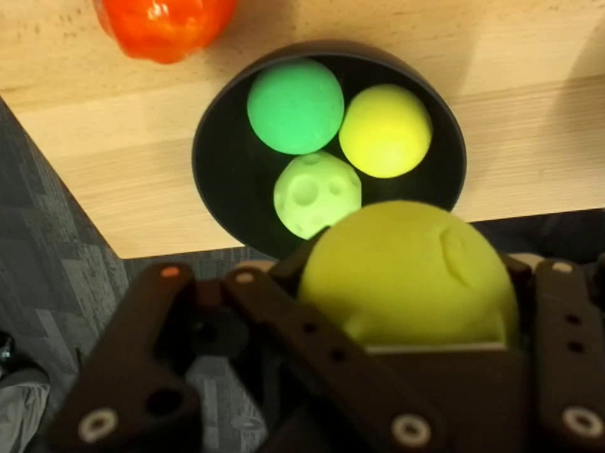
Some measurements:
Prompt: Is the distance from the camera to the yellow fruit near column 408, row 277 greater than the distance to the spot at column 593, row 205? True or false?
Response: False.

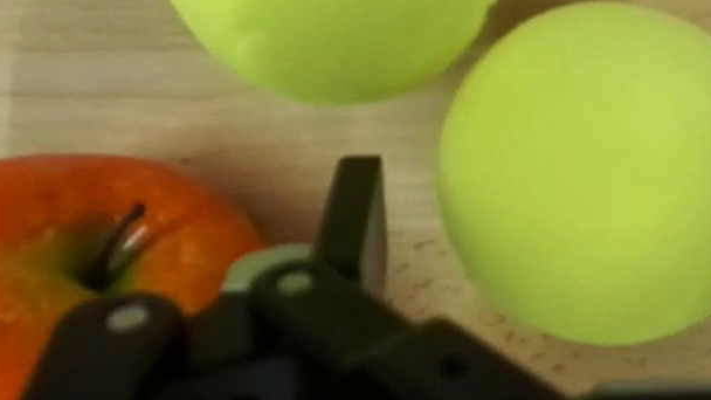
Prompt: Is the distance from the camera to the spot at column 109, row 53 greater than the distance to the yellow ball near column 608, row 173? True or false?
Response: True.

